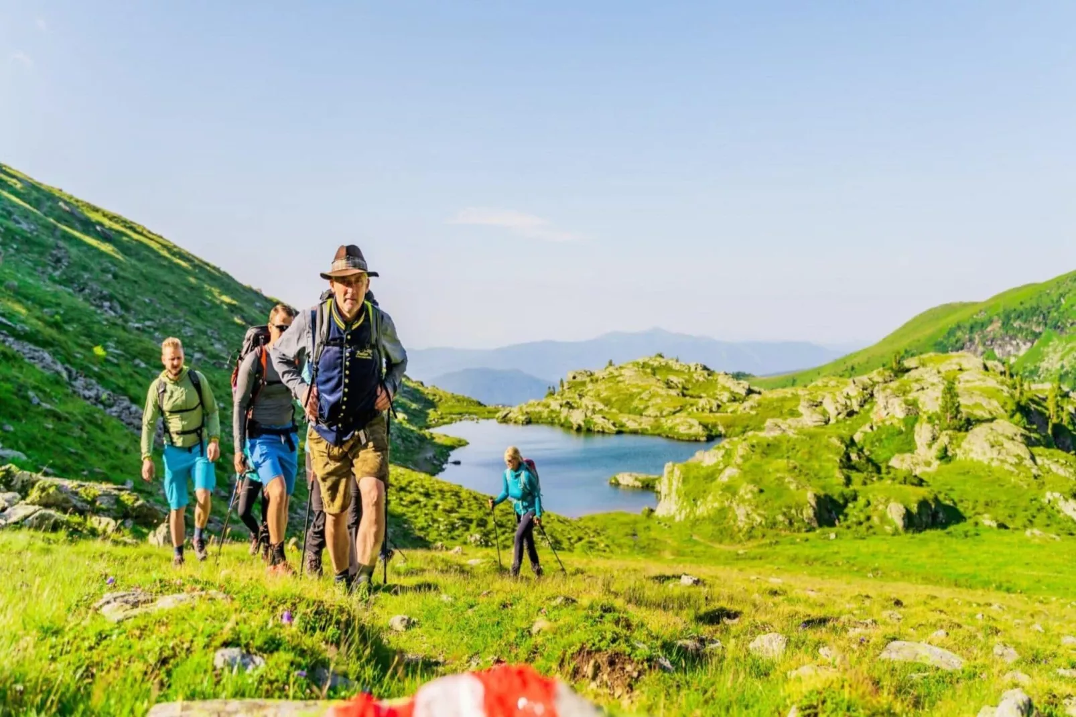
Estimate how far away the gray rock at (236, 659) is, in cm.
398.0
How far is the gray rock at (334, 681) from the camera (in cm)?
423.8
